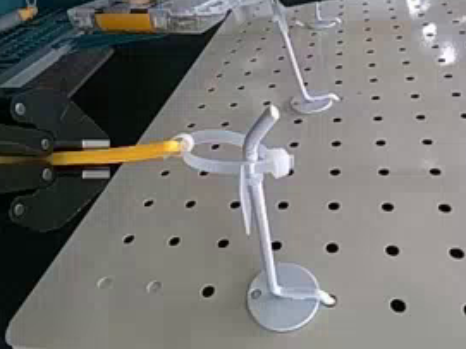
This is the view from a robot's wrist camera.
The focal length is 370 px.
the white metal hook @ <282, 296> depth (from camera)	17 cm
